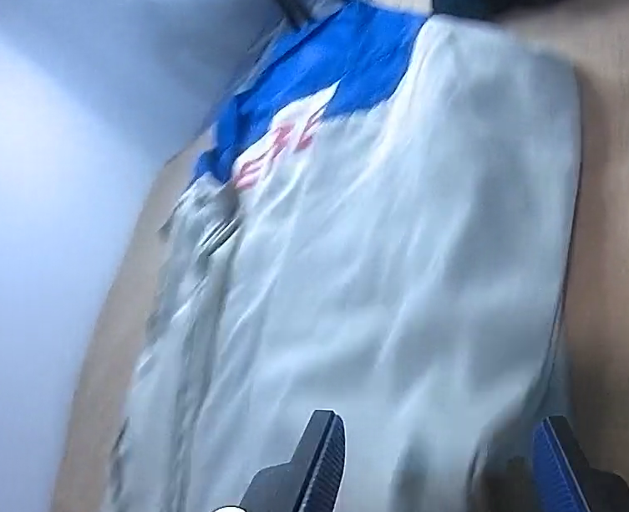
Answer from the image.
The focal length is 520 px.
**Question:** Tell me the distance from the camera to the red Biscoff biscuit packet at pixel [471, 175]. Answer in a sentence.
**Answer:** I can't find the red Biscoff biscuit packet in this picture.

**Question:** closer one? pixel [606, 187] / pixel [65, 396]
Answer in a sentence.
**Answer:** Of pixel [606, 187] and pixel [65, 396], the shallower in depth is pixel [606, 187].

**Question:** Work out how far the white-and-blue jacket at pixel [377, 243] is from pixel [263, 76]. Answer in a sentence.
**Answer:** distance from the white-and-blue jacket at pixel [377, 243] to pixel [263, 76] is roughly 46.6 cm

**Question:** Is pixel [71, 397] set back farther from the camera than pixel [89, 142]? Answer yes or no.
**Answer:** no

